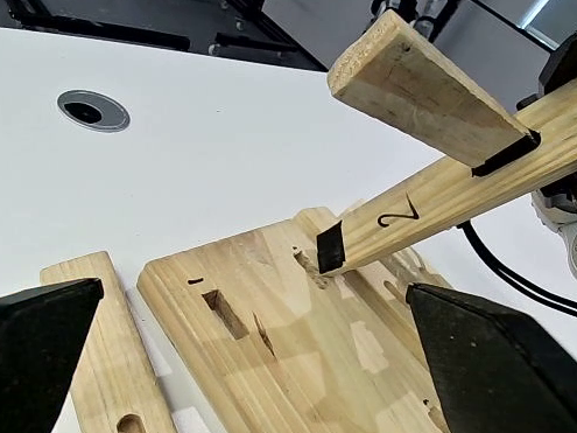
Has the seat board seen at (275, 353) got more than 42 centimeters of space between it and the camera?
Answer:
No.
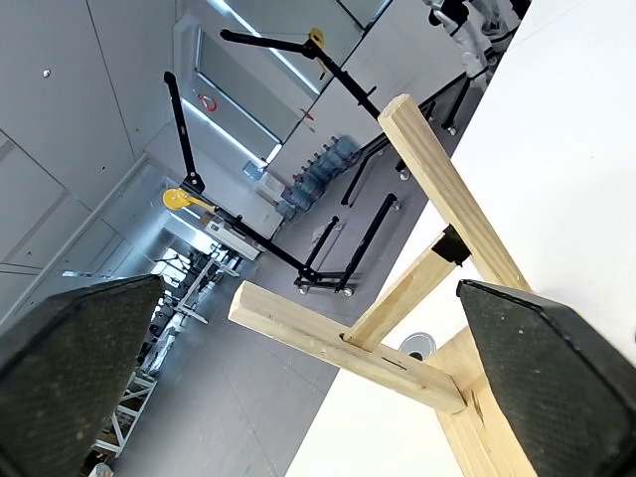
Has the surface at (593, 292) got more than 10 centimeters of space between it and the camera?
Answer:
Yes.
